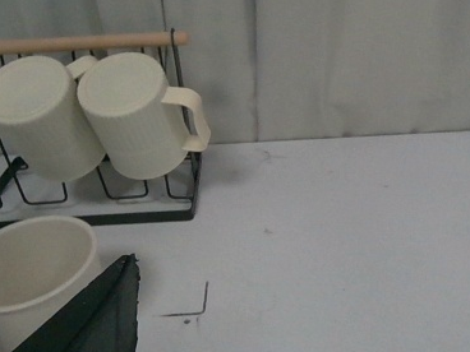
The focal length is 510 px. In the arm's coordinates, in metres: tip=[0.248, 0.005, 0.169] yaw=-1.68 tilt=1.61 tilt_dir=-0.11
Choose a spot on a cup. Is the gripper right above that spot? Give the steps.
Cup: at (132, 106)
Going straight down, the gripper lands: below the picture
Error right in the picture ≈ -0.136 m
Error up in the picture ≈ 0.302 m
Picture right, in the arm's axes = (cos(yaw), sin(yaw)) = (cos(-1.68), sin(-1.68)) = (-0.109, -0.994)
Picture up, in the arm's axes = (-sin(yaw), cos(yaw)) = (0.994, -0.109)
Move = error right × picture right + error up × picture up = -0.136 × (-0.109, -0.994) + 0.302 × (0.994, -0.109) = (0.315, 0.102) m
Goal = tip + move = (0.248, 0.005) + (0.315, 0.102) = (0.563, 0.107) m
Length of the move = √(0.315² + 0.102²) = 0.331 m
Lined up (within 0.02 m)? 0.331 ≥ 0.02, so no
